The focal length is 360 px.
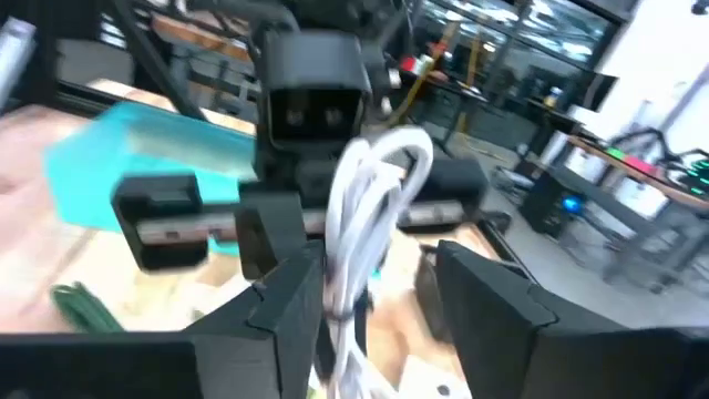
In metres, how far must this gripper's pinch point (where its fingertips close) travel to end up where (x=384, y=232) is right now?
0.016

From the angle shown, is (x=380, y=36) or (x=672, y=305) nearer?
(x=380, y=36)

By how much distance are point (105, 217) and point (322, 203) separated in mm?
284

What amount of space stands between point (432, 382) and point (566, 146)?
12.394 ft

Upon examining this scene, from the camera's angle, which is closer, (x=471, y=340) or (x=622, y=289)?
(x=471, y=340)

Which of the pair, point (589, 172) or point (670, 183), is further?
point (589, 172)

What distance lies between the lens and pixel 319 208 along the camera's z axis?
0.552 feet

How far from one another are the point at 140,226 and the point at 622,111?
5.278 m

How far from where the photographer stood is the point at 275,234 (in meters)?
0.142

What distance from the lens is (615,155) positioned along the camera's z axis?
10.417 feet

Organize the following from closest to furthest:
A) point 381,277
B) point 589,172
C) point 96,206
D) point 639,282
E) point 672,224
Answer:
point 96,206
point 381,277
point 672,224
point 639,282
point 589,172

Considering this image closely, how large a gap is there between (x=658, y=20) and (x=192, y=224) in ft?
19.259

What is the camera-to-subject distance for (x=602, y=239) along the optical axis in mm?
3287

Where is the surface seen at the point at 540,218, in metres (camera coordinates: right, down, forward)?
(1.697, 0.188, 3.261)

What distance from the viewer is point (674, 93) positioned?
3981mm

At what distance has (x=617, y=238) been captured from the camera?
3086mm

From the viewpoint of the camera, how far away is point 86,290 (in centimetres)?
26.3

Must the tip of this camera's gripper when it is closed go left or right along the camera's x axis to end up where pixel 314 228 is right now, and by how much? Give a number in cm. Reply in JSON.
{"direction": "left", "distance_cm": 2.8}

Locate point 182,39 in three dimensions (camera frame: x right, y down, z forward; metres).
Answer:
(-0.687, -0.639, 1.446)

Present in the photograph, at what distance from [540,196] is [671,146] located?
1.362 meters

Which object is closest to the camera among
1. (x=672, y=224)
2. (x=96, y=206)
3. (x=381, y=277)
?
(x=96, y=206)

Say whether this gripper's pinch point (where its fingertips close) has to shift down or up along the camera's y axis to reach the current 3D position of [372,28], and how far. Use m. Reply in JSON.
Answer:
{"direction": "up", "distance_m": 0.102}

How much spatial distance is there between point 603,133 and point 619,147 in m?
0.348

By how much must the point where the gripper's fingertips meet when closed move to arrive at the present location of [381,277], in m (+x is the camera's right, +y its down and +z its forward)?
(0.024, 0.077, 0.325)

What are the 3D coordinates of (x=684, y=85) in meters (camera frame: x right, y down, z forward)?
(3.719, -1.258, 4.021)

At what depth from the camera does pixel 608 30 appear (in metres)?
4.517

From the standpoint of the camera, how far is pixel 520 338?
68mm
